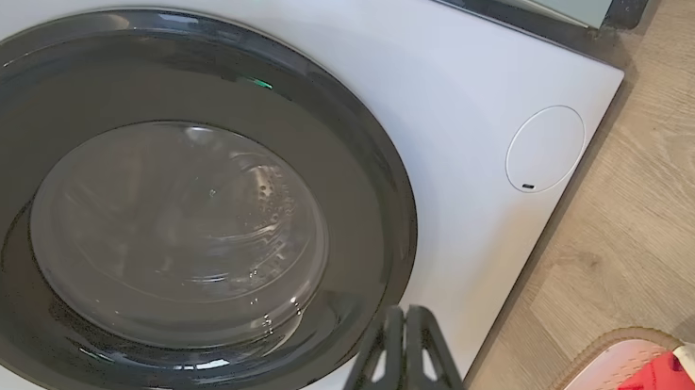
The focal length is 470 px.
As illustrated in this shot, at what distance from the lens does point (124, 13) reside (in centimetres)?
40.2

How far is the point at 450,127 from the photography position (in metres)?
0.532

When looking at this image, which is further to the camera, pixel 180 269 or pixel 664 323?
pixel 180 269

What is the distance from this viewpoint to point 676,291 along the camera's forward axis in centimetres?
46.5

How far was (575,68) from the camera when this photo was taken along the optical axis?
1.755 feet

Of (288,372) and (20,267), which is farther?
(288,372)

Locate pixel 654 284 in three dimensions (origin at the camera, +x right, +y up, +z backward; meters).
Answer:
(0.353, -0.102, -0.492)

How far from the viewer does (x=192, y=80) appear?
1.414 ft

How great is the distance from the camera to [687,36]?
512 millimetres

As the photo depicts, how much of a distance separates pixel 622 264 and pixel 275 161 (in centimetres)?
43.2

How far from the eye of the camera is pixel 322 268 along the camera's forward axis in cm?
58.1

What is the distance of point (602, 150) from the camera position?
0.600 m

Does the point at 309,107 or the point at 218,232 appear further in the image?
the point at 218,232

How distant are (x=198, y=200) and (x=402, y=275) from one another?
9.98 inches

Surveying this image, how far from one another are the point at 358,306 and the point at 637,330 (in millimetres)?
336

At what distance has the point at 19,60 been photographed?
0.402 meters

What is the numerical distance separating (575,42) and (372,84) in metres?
0.258

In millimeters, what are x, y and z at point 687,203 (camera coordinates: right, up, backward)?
(373, -8, -472)

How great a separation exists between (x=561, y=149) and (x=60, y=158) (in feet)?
1.826

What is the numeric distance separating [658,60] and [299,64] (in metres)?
0.439

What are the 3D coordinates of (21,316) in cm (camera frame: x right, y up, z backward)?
(-34.8, -13.1, -51.6)
